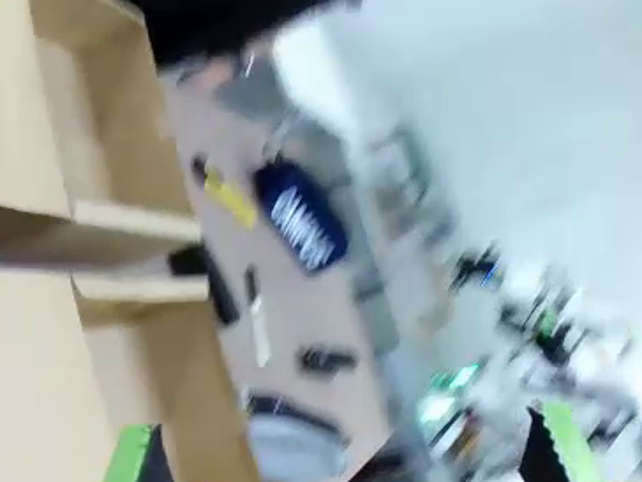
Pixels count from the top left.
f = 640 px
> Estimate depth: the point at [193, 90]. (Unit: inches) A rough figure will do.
35
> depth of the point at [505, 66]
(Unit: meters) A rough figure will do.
3.28
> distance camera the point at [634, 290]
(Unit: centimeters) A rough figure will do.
295
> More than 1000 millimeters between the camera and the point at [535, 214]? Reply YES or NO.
YES
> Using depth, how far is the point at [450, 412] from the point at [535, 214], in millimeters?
1482
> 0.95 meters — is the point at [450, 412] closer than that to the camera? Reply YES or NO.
NO
